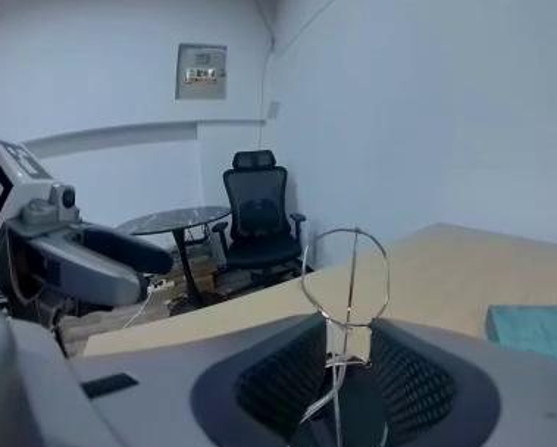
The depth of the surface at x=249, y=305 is 410 mm.
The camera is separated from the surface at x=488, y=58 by 387 mm.
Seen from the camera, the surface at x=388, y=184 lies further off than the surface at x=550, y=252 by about 661 mm.
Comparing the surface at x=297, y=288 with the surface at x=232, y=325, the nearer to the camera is the surface at x=232, y=325.
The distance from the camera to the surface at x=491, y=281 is 294 mm.
